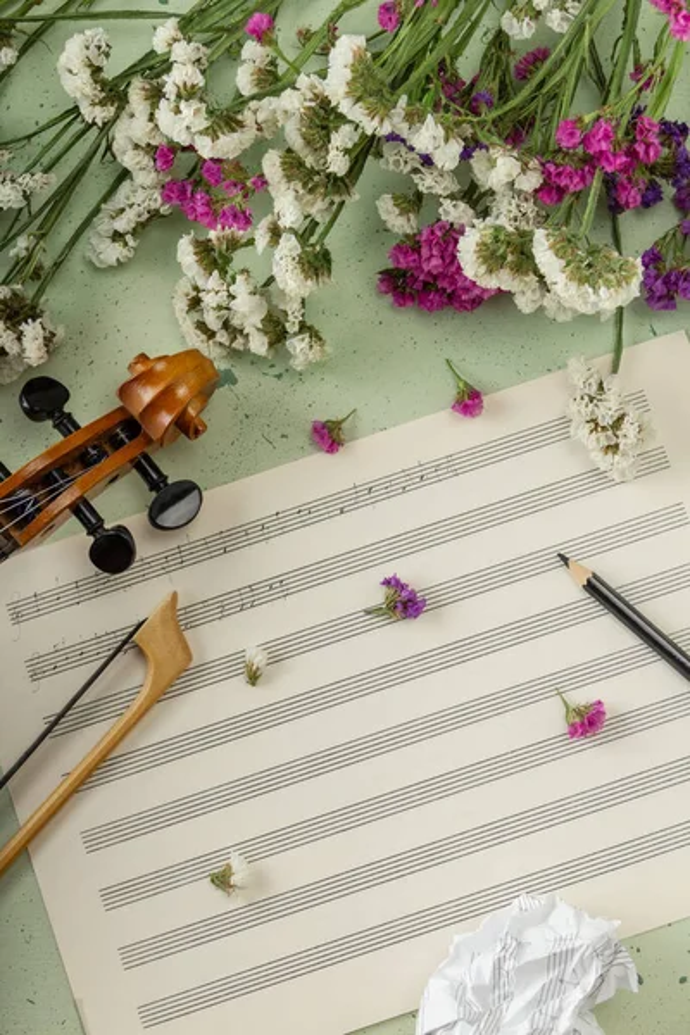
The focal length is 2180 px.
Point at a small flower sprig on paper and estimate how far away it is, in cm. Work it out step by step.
Location: (606, 421)
Edge pixels: (575, 359), (633, 476)
Size in the image = √((633 − 575)² + (476 − 359)²) = 131 px
Real size ≈ 4.8 cm
Depth = focal length × real size ÷ size in the image = 2180 × 4.8 ÷ 131 = 79.9 cm
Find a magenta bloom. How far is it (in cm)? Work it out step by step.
Location: (430, 273)
Edge pixels: (388, 254), (489, 297)
Size in the image = √((489 − 388)² + (297 − 254)²) = 110 px
Real size ≈ 4.0 cm
Depth = focal length × real size ÷ size in the image = 2180 × 4.0 ÷ 110 = 79.3 cm
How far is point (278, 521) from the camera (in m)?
0.821
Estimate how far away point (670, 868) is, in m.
0.808
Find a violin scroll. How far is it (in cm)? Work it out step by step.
Location: (169, 394)
Edge pixels: (137, 420), (209, 361)
Size in the image = √((209 − 137)² + (420 − 361)²) = 93 px
Real size ≈ 3.3 cm
Depth = focal length × real size ÷ size in the image = 2180 × 3.3 ÷ 93 = 77.4 cm
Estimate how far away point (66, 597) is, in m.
0.817
